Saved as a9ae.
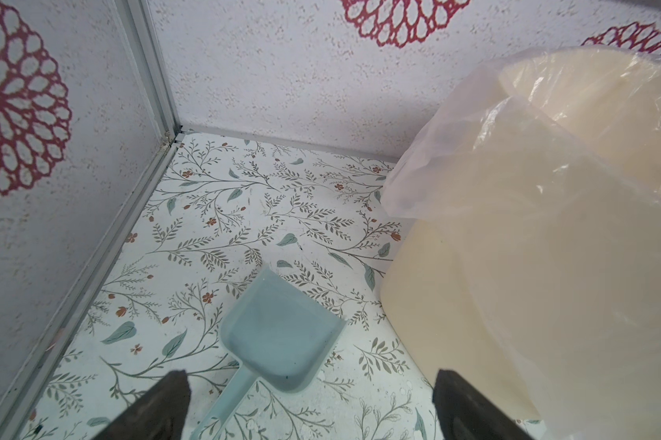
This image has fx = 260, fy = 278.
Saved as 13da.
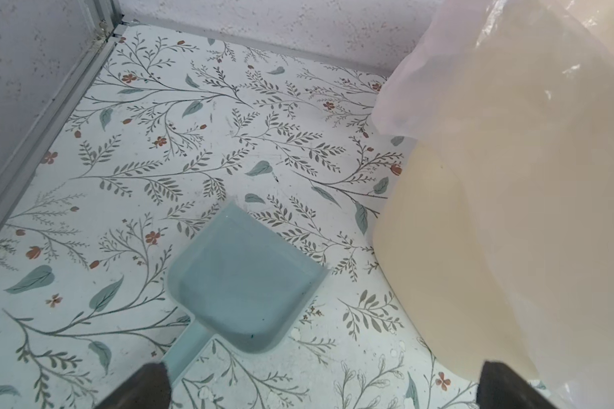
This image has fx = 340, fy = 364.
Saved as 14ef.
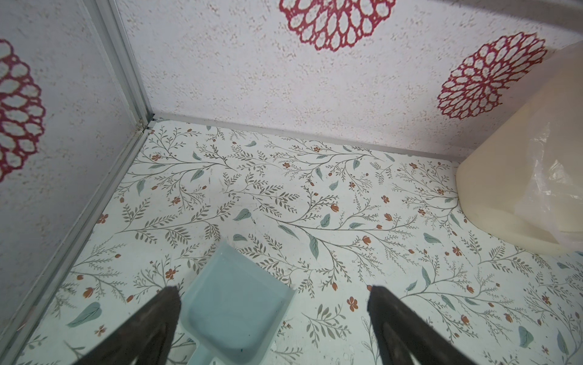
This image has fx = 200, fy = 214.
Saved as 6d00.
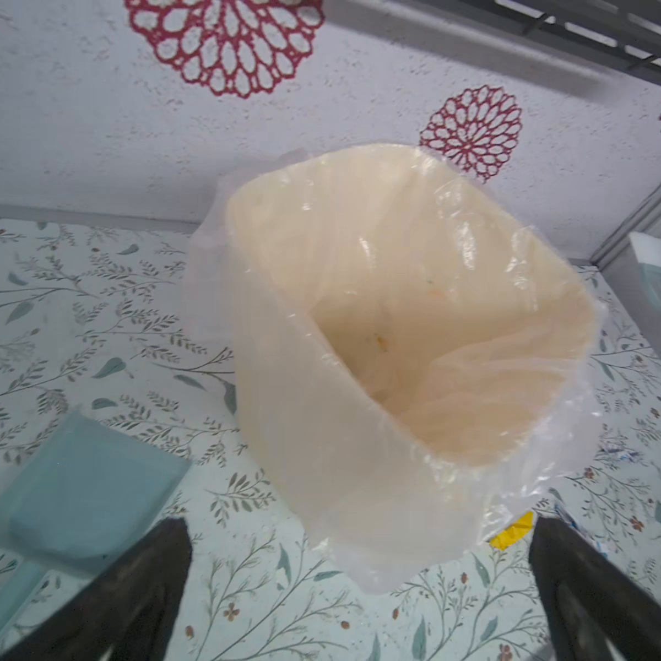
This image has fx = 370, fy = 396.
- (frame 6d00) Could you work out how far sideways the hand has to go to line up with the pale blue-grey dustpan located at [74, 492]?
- The left-right offset of the pale blue-grey dustpan located at [74, 492] with respect to the end effector is 0.250 metres left.
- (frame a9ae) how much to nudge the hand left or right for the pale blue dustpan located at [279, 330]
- Measured left/right from the fingertips, the pale blue dustpan located at [279, 330] sits 0.035 metres left.
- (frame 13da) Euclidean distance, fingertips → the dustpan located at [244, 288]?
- From the end effector fingertips to the dustpan located at [244, 288] it is 0.233 metres.
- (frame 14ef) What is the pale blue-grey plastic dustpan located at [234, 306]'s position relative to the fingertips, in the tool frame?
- Measured from the fingertips in the gripper frame, the pale blue-grey plastic dustpan located at [234, 306] lies 0.049 metres left, 0.171 metres down and 0.111 metres forward.
